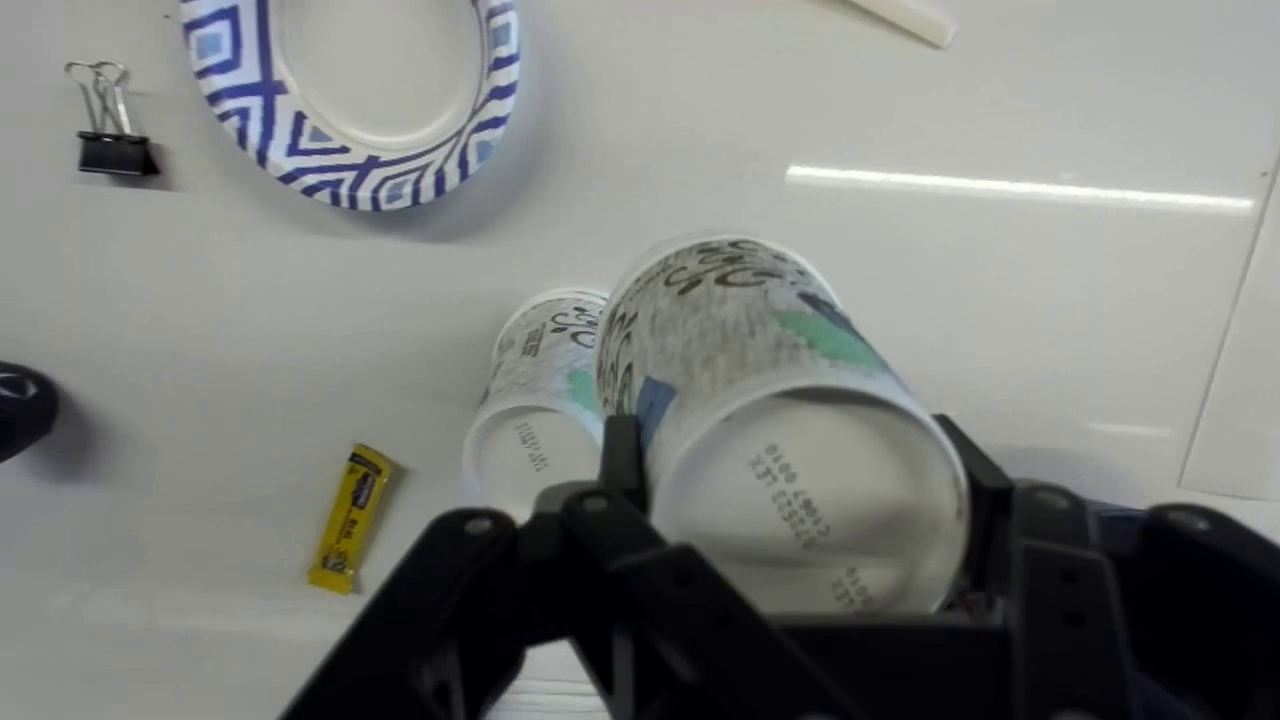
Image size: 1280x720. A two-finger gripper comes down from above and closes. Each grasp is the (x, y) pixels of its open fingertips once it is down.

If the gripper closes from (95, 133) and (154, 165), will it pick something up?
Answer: No

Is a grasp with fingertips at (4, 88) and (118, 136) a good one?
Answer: No

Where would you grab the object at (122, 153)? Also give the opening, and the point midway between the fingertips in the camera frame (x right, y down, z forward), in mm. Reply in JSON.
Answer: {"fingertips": [[114, 111], [131, 192]], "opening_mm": 41, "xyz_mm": [-271, -110, 381]}

